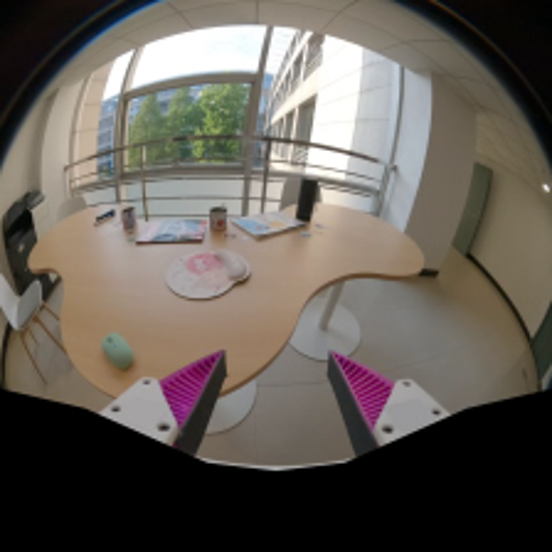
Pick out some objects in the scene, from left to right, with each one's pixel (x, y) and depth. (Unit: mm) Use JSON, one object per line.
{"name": "green computer mouse", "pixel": [114, 346], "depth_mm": 321}
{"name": "cup", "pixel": [126, 215], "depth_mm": 756}
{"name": "magazine", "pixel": [183, 230], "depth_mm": 806}
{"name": "pink round mouse pad", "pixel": [203, 274], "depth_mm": 592}
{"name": "cup", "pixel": [218, 215], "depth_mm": 790}
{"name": "white computer mouse", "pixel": [232, 264], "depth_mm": 620}
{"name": "magazine", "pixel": [269, 223], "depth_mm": 932}
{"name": "white chair", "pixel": [289, 195], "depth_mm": 1657}

